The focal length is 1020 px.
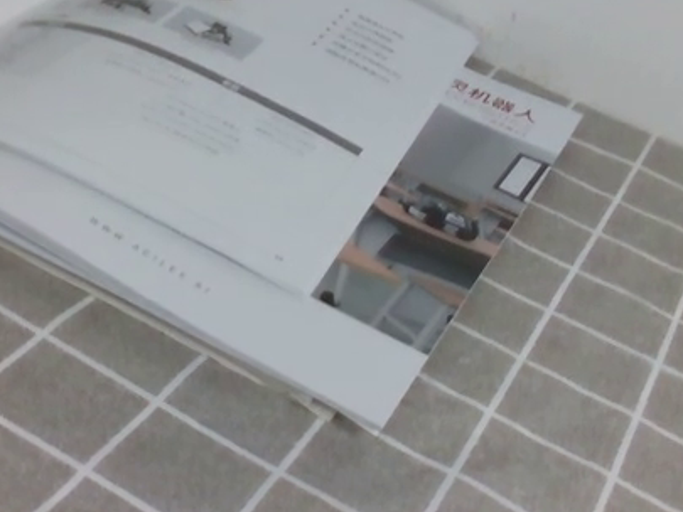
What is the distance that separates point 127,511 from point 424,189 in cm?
22.1

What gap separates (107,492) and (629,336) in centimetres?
23.9

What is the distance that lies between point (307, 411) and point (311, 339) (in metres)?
0.028

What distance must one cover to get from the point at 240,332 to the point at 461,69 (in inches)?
10.53

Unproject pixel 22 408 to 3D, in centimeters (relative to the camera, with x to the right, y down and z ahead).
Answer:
(-10.4, 5.0, 32.7)

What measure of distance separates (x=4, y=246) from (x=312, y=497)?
0.153 metres

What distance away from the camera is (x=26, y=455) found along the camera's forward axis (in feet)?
1.026

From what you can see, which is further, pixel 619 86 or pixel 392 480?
pixel 619 86

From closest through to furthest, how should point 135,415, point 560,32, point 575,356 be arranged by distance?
point 135,415
point 575,356
point 560,32

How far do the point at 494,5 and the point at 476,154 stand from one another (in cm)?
12.8

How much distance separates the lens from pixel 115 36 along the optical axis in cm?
48.4

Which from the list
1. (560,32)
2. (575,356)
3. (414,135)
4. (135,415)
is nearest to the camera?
(135,415)

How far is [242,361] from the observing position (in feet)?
1.181

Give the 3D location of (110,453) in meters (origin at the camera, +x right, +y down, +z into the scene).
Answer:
(-0.074, 0.063, 0.322)

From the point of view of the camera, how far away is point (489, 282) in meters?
0.448

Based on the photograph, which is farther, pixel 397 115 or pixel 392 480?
pixel 397 115

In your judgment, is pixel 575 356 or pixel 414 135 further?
pixel 414 135

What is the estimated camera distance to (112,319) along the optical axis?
0.368 metres

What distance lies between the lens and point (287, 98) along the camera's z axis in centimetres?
48.4

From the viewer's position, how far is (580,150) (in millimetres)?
559

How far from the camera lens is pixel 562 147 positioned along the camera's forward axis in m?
0.535

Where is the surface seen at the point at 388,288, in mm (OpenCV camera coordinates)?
(19, 13, 404)

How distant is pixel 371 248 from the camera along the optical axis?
0.422 meters
